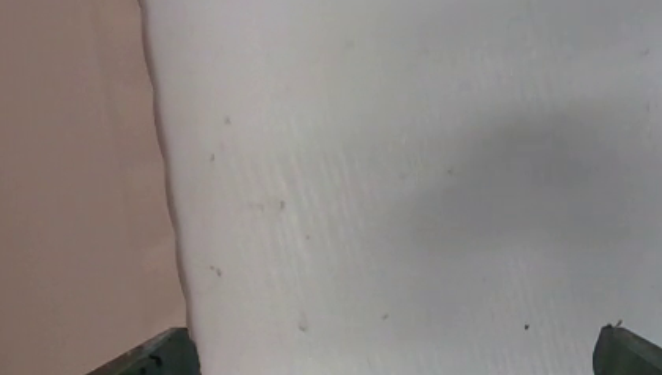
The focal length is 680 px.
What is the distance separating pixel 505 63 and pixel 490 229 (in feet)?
0.190

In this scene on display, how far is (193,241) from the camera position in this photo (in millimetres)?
291

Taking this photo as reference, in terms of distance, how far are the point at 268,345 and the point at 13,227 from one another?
0.119 m

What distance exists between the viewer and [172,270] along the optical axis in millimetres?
286

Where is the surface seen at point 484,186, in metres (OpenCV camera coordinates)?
(0.055, 0.000, 0.240)

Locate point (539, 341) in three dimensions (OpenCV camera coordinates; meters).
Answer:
(0.076, 0.056, 0.238)

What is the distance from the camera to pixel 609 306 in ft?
0.746

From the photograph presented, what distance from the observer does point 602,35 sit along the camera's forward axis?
0.722 ft

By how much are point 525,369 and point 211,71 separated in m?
0.167

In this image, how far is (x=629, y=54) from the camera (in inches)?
8.56

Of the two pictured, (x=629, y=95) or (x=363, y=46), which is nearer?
(x=629, y=95)

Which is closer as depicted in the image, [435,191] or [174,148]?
[435,191]

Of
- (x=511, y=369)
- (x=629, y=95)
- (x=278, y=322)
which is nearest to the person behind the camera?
(x=629, y=95)

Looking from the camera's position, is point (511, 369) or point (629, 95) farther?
point (511, 369)

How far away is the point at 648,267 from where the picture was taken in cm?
22.1

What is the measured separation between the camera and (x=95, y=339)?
0.229 m

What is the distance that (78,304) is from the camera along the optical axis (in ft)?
0.728

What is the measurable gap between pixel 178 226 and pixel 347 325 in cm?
8.3

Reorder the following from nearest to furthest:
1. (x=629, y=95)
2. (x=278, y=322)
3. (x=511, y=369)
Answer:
(x=629, y=95) < (x=511, y=369) < (x=278, y=322)

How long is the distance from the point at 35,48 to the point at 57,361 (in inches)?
3.70

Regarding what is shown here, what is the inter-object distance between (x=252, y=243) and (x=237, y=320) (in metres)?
0.035

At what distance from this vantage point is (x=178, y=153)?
28.8 centimetres

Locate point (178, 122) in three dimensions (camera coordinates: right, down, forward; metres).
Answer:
(-0.060, -0.025, 0.286)
